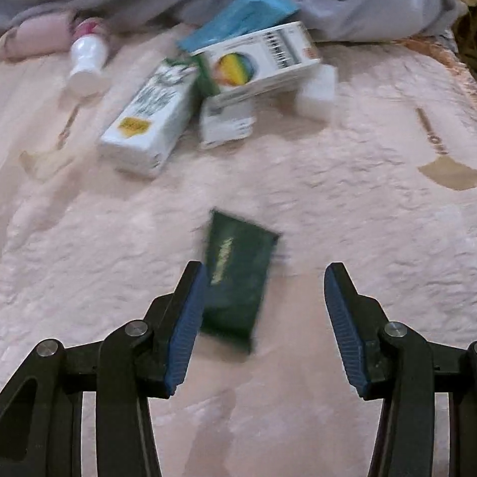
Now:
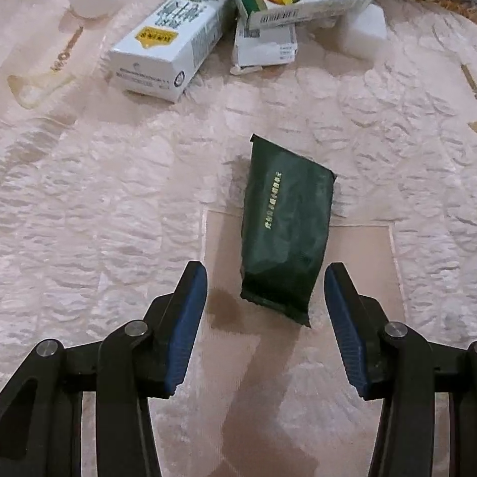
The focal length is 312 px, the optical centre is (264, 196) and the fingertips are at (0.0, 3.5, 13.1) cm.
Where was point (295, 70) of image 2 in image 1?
[255, 139]
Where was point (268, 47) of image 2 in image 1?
[227, 124]
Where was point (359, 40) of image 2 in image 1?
[311, 105]
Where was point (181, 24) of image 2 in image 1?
[155, 113]
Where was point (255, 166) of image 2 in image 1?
[213, 233]
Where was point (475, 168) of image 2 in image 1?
[421, 211]
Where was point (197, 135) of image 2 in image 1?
[171, 206]
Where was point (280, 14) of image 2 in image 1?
[237, 94]
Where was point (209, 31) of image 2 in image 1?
[178, 115]
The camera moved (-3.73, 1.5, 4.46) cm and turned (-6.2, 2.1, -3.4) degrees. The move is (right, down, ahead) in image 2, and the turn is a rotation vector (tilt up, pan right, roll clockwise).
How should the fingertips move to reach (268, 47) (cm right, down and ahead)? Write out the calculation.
Same point in image 1: (227, 124)
Lens distortion: noticeable, but triangulation still works here
Without the rotation = (227, 124) rotated by (6.2, -2.1, 3.4) degrees = (219, 84)
Parallax in x = 219 - 268 = -49 px
Pixels from centre = 219 - 264 = -45 px
Depth = (focal length · move right - pixels from centre · move ahead) / parallax = (312 · (-3.73) - (-45) · 4.46) / (-49) = (-1163.76 - (-200.7)) / (-49) = -963.06 / (-49) = 19.7 cm
Right of the camera ≈ 0.3 cm
Down from the camera ≈ -10.3 cm
Offset = (right, down, depth) - fingertips = (0.3, -10.3, 19.7) - (0.0, 3.5, 13.1) = (0.3, -13.8, 6.6) cm
Is that point where the fingertips would close? no
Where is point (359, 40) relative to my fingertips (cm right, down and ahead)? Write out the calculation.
Same point in image 1: (311, 105)
Lens distortion: too large to triangulate
Depth by eye ≈ 21.7 cm
Right of the camera ≈ 7.6 cm
Down from the camera ≈ -12.4 cm
Offset = (right, down, depth) - fingertips = (7.6, -12.4, 21.7) - (0.0, 3.5, 13.1) = (7.6, -15.9, 8.6) cm
Is that point where the fingertips would close? no
